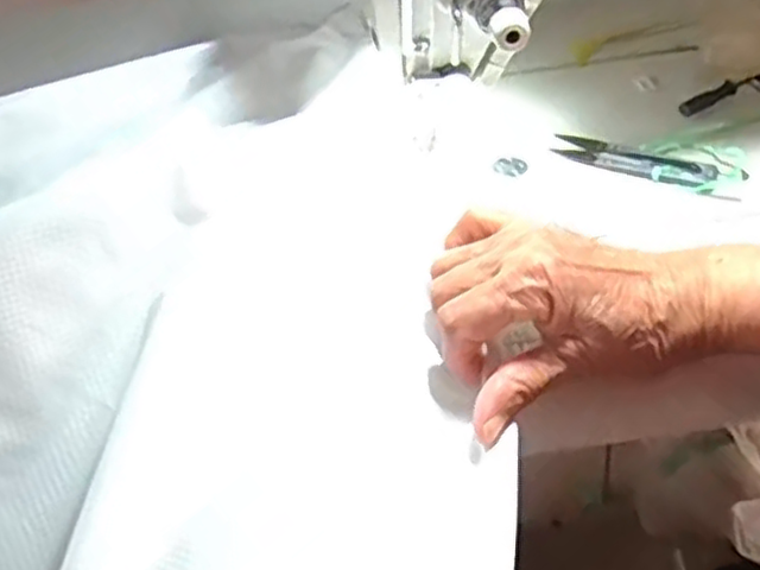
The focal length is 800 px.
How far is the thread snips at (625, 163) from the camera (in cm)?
47.2
